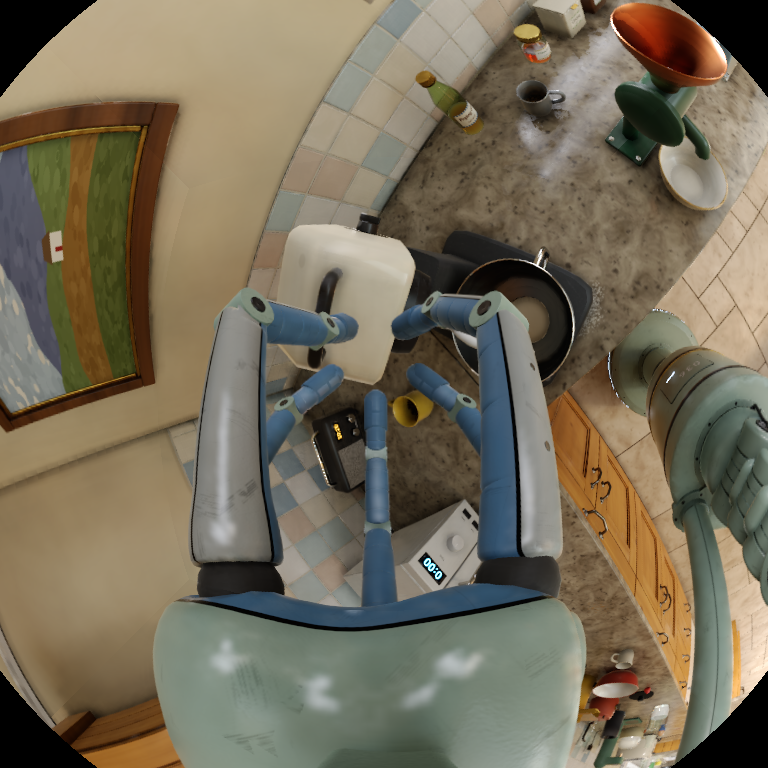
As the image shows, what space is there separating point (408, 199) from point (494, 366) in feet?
2.45

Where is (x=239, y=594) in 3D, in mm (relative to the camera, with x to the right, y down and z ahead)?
(-19, 28, 28)

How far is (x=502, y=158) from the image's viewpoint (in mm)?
461

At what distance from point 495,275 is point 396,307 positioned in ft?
1.09

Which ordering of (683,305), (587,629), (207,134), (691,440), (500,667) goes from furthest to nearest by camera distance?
(683,305), (587,629), (207,134), (691,440), (500,667)

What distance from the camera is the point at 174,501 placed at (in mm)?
682

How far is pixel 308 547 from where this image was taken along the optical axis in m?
0.82

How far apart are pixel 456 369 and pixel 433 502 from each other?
1.429ft

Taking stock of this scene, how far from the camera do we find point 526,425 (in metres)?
0.05

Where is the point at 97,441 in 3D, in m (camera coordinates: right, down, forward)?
(-0.901, 0.181, 0.575)

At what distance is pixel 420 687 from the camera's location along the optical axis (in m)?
0.02

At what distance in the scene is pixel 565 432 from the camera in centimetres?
89.6

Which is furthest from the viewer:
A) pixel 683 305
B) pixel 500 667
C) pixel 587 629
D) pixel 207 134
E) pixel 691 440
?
pixel 683 305

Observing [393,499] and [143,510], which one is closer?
[143,510]

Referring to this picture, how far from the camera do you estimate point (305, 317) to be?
0.331ft

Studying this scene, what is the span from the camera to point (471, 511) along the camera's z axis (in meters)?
0.72

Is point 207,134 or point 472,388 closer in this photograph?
point 207,134

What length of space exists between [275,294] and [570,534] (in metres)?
1.01

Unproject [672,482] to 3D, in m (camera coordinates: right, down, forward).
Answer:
(0.484, 0.165, 0.289)

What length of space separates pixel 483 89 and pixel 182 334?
97.0 cm

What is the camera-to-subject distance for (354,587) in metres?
0.76

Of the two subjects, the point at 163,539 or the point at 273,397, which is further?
the point at 273,397

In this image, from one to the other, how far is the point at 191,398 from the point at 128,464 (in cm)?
32.7
